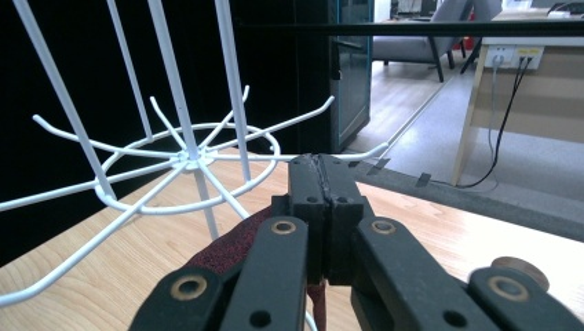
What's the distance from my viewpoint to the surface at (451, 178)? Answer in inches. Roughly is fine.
Roughly 60 in from the viewpoint.
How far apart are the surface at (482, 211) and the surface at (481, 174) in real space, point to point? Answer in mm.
306 mm or so.
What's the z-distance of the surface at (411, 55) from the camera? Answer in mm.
Somewhere near 2750 mm.
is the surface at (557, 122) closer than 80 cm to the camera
No
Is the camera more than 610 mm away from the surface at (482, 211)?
Yes
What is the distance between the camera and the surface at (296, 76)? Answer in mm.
I'd say 1361 mm.
